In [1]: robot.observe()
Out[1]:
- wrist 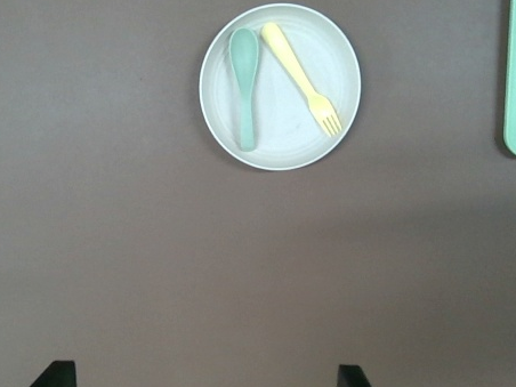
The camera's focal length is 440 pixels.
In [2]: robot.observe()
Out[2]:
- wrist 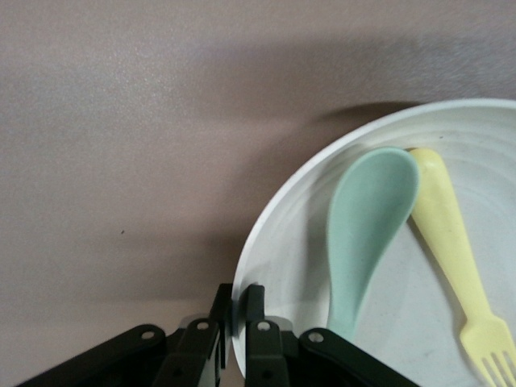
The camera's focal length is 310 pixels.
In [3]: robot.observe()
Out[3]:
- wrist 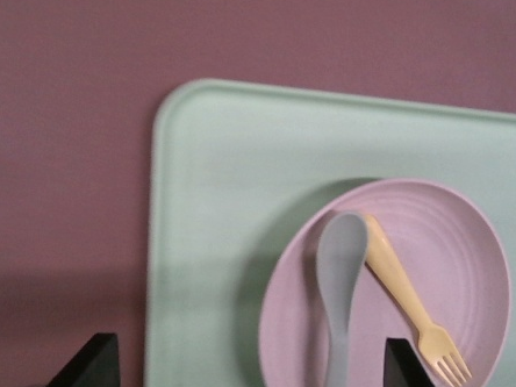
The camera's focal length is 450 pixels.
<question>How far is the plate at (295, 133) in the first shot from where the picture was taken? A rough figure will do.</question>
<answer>59 centimeters</answer>
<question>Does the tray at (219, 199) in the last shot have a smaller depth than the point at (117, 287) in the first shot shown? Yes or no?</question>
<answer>Yes</answer>
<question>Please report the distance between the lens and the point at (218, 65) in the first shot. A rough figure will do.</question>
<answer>57 centimeters</answer>
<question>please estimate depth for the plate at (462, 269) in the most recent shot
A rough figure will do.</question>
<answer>33 centimeters</answer>
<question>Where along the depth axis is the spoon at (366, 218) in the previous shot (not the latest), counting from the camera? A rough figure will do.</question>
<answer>15 centimeters</answer>
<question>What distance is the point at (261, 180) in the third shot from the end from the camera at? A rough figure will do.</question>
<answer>60 centimeters</answer>
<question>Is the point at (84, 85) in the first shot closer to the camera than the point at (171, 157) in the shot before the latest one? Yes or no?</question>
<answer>No</answer>
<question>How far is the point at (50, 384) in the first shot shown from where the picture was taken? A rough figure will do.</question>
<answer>13 centimeters</answer>
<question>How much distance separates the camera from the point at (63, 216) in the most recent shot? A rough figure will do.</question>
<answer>26 centimeters</answer>
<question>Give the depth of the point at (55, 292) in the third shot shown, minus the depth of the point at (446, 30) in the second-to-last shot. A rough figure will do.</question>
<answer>13 centimeters</answer>
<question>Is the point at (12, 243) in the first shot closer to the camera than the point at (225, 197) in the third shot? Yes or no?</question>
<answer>No</answer>
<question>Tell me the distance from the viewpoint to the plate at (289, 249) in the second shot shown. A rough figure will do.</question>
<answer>16 centimeters</answer>
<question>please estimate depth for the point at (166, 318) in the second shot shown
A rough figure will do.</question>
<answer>18 centimeters</answer>
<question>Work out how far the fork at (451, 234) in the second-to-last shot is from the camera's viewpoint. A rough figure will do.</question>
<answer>16 centimeters</answer>
